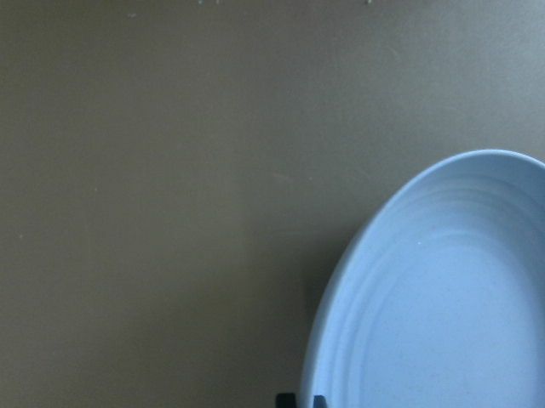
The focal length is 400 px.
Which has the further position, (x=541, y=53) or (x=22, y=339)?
(x=541, y=53)

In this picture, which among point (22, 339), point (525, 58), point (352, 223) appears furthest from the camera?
point (525, 58)

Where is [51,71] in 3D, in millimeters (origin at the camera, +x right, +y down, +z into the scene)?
(-96, -58, 171)

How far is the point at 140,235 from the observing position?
18.0cm

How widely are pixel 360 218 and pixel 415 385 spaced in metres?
0.087

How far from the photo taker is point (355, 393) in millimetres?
183

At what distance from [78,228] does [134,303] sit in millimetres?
42

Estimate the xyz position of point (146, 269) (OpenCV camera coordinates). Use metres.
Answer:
(-0.058, 0.029, 0.180)

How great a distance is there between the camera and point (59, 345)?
0.562ft

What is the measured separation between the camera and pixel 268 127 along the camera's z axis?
0.642 feet

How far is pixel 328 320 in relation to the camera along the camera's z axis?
17.6 cm

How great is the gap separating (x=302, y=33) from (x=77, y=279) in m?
0.159

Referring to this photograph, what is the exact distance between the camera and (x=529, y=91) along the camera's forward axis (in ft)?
0.777

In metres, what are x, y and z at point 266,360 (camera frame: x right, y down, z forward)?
(-0.003, 0.076, 0.192)

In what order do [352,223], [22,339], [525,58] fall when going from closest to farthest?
[22,339], [352,223], [525,58]

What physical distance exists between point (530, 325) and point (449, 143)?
4.50 inches

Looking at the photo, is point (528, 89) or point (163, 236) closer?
point (163, 236)

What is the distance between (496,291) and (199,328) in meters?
0.160

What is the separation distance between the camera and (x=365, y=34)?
0.209 meters

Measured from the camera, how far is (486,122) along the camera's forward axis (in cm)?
22.9

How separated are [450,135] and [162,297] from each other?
0.176 meters

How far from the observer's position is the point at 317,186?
0.201 m
